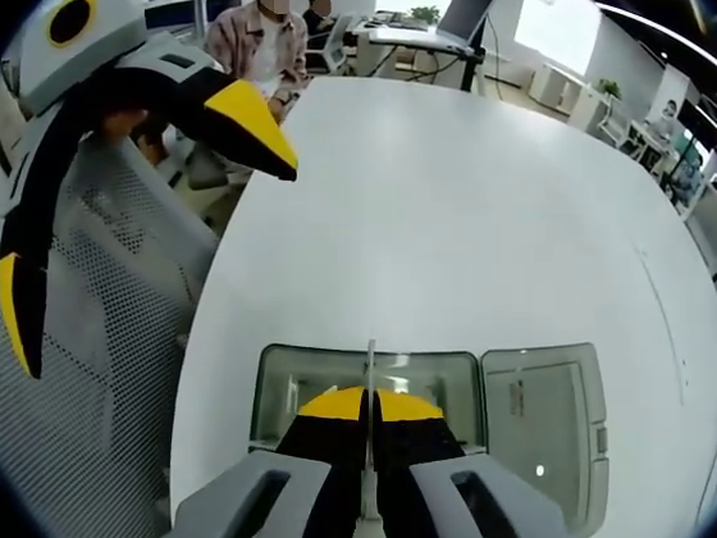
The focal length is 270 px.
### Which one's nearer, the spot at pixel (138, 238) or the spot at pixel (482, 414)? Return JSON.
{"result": "spot at pixel (482, 414)"}

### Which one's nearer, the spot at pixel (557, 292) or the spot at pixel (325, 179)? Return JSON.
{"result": "spot at pixel (557, 292)"}

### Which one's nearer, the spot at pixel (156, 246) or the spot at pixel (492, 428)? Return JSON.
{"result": "spot at pixel (492, 428)"}

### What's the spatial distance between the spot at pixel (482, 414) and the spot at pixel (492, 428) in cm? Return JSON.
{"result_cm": 1.5}

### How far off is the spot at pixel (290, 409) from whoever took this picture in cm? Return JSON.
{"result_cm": 15.4}

